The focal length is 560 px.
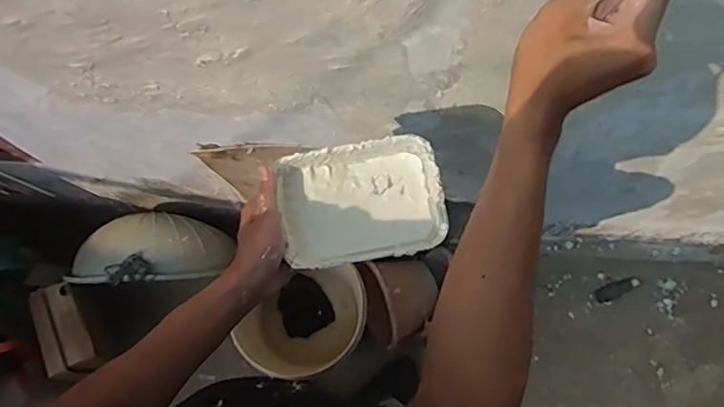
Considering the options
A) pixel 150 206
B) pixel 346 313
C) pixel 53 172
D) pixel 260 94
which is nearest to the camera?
pixel 260 94

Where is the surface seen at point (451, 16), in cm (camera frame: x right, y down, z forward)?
(9.5, -20.0, 59.4)

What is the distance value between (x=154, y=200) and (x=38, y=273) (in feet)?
1.275

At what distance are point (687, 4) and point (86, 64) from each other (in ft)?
2.368

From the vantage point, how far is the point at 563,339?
1.648 metres

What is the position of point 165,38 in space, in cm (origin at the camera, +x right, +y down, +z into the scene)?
(-23.7, -19.9, 67.0)

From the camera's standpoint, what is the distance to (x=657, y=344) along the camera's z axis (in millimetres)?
1652

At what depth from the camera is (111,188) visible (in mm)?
1354

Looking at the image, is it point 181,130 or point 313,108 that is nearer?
point 313,108

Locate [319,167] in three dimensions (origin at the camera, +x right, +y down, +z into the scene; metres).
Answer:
(-0.046, -0.039, 0.606)

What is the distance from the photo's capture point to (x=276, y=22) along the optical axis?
24.49 inches

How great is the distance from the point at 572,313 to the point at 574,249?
207 mm

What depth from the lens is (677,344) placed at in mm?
1663

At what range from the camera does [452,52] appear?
0.662 meters

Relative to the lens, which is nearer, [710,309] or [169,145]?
[169,145]

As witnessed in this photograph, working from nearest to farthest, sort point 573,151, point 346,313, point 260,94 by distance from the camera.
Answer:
1. point 260,94
2. point 573,151
3. point 346,313

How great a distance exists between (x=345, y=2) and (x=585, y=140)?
1.711 ft

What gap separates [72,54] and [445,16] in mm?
480

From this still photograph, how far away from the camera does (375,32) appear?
630 mm

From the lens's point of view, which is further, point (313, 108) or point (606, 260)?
point (606, 260)

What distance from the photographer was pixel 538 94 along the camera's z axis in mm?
370

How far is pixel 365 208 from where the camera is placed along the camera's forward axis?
23.84 inches

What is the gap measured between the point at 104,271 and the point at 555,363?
1255 millimetres
